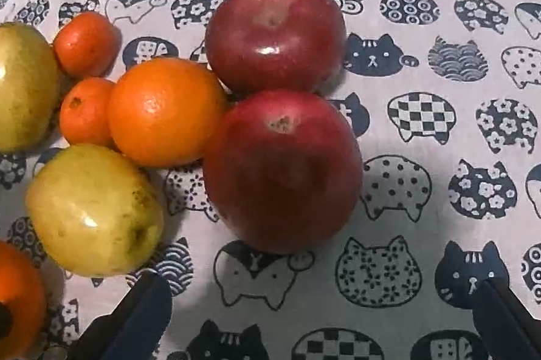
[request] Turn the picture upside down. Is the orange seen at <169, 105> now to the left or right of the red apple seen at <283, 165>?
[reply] right
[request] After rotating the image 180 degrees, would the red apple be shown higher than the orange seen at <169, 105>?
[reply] yes
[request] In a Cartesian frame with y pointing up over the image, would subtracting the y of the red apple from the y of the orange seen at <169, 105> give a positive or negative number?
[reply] positive
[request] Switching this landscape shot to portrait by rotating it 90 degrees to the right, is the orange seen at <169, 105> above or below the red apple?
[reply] above
